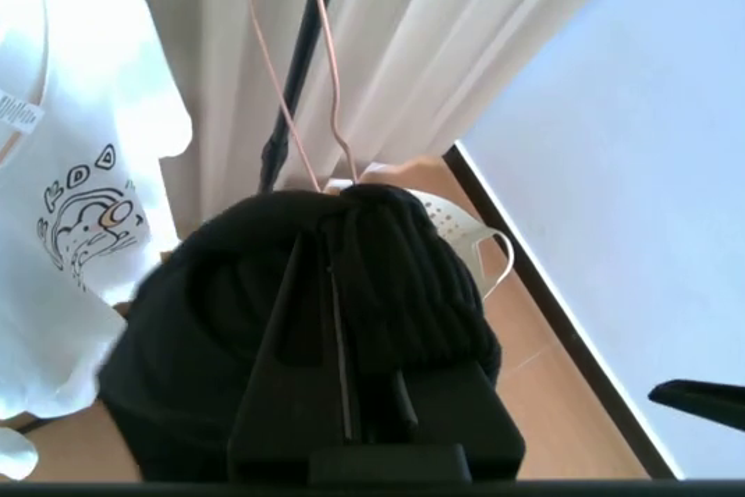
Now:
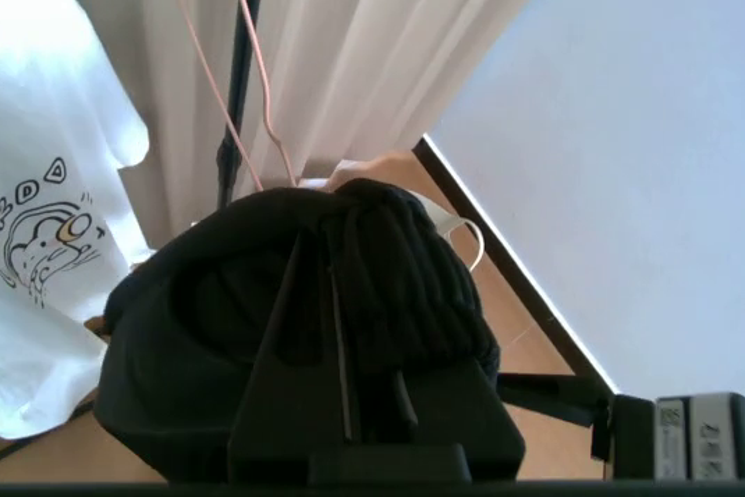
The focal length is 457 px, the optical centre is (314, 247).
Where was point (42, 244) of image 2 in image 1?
[85, 228]
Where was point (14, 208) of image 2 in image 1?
[65, 191]
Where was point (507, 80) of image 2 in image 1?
[547, 91]
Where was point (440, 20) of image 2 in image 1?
[485, 27]
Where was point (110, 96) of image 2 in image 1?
[161, 87]
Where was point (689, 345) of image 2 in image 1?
[720, 375]
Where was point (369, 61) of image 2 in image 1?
[411, 65]
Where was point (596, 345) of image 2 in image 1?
[619, 367]
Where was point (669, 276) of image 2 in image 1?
[703, 302]
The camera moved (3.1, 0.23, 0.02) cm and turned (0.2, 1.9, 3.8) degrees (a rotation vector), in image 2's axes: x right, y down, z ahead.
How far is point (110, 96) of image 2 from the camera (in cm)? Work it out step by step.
Match in image 1: (161, 87)
Lens distortion: small
Corrected for the turn = (161, 87) rotated by (-0.2, -1.9, -3.8) degrees = (134, 98)
Shift in x = 134 - 110 = 24 px
Pixels from centre = 134 - 314 = -180 px
Depth = (focal length * move right - pixels from centre * move ahead) / shift = (457 * 3.1 - (-180) * 0.02) / 24 = (1416.7 - (-3.6)) / 24 = 1420.3 / 24 = 59.2 cm
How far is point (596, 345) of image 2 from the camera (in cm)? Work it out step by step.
Match in image 1: (619, 367)
Lens distortion: small
Corrected for the turn = (619, 367) rotated by (-0.2, -1.9, -3.8) degrees = (605, 347)
Shift in x = 605 - 596 = 9 px, too small to triangulate
Depth ≈ 145.2 cm
